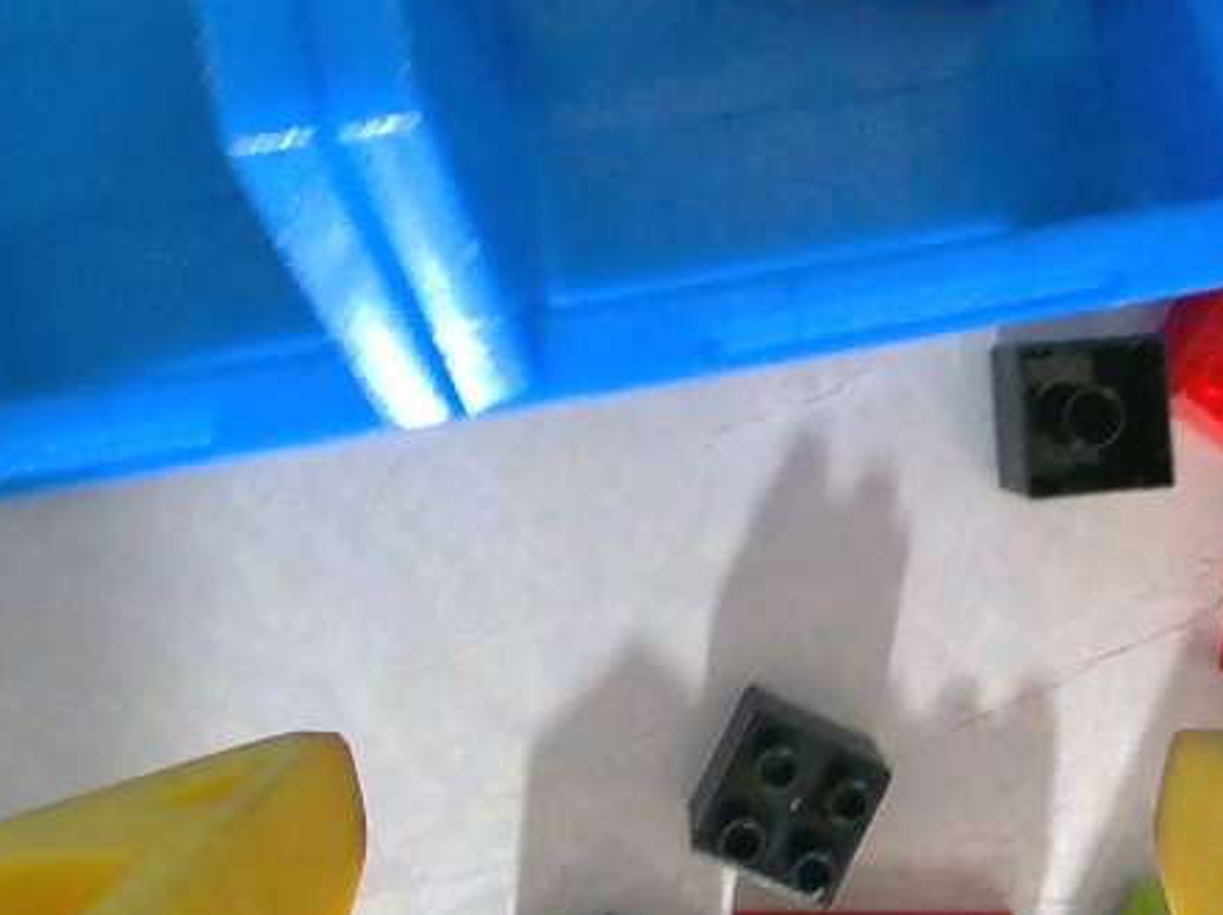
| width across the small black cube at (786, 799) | 3.4 centimeters |
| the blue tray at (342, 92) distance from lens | 11.9 centimeters |
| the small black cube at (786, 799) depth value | 21.9 centimeters |
